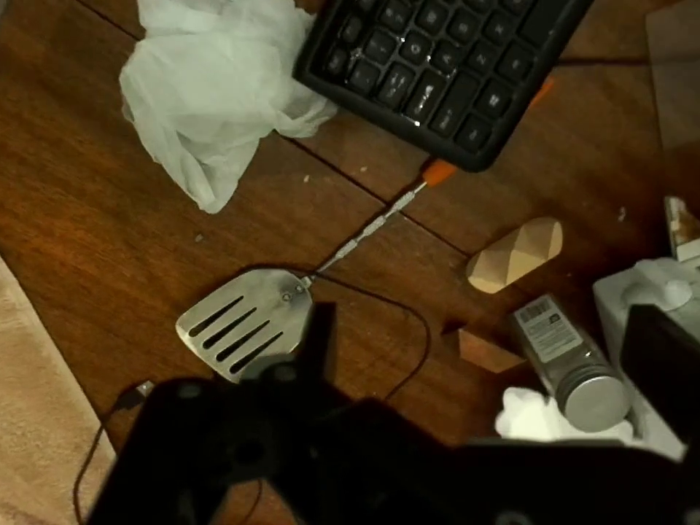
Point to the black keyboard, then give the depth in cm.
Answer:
(436, 87), 32.5 cm

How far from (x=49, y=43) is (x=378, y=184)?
0.222 metres

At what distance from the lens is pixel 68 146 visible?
0.362 metres

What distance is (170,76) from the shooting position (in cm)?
32.6

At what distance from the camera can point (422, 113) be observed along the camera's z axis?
330 millimetres

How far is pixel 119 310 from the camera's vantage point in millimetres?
410

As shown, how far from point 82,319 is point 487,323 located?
31.1cm

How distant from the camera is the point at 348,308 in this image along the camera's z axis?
0.416 metres

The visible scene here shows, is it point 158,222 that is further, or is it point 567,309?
point 567,309

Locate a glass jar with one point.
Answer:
(564, 356)

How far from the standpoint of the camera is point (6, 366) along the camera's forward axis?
419mm

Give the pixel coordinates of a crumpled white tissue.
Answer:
(213,87)

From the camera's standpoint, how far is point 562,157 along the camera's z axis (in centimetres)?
37.1

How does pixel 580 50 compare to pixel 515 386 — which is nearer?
pixel 580 50

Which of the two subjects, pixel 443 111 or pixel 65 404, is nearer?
pixel 443 111

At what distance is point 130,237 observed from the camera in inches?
15.27

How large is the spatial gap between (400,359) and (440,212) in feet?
0.423

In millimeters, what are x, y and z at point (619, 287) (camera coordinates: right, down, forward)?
(191, 18, 369)

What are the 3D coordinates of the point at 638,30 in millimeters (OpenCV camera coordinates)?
(186, -150, 337)

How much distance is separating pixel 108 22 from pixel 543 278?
13.56 inches
